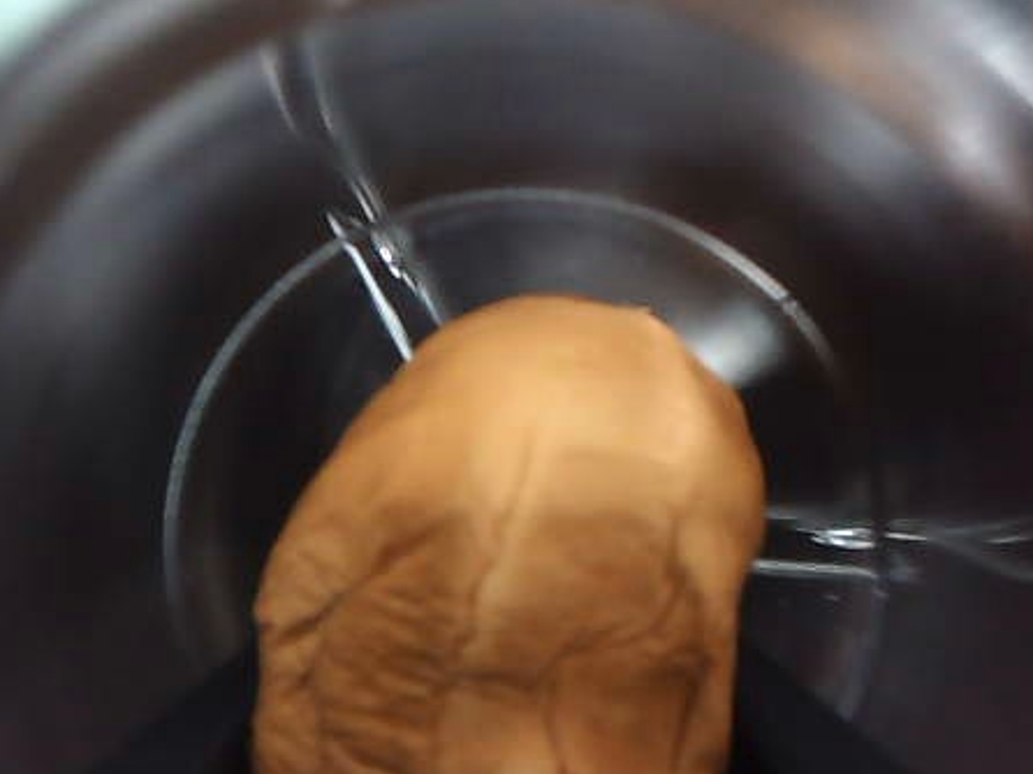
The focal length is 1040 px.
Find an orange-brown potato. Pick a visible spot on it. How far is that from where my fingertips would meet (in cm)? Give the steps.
Where the fingertips would meet: at (490, 655), depth ≈ 12.3 cm
Orange-brown potato: at (510, 617), depth ≈ 9.3 cm
Ahead = object depth − fingertip depth = 9.3 − 12.3 = -3.0 cm
Right of the fingertips ≈ 0.2 cm
Down from the fingertips ≈ -1.1 cm
Distance = √(ahead² + right² + down²) = √((-3.0)² + 0.2² + (-1.1)²) = 3.2 cm
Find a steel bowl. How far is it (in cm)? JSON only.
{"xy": [1, 432], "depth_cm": 15.1}
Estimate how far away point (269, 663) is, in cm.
10.3
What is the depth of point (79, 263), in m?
0.15
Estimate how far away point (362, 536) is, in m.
0.10
